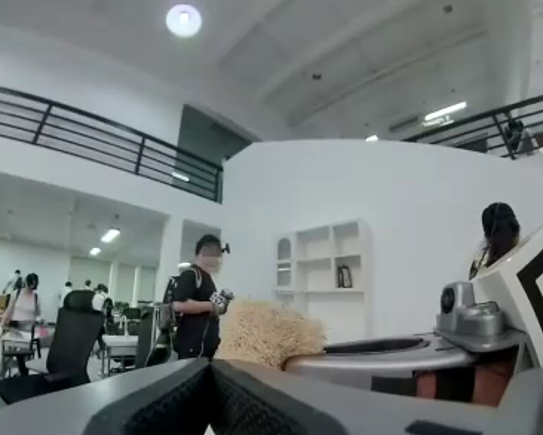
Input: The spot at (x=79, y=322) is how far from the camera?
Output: approximately 1.07 m
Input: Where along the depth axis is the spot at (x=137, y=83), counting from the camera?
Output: approximately 3.34 m
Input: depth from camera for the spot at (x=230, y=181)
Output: approximately 3.97 m
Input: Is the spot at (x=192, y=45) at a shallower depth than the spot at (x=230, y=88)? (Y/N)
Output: Y
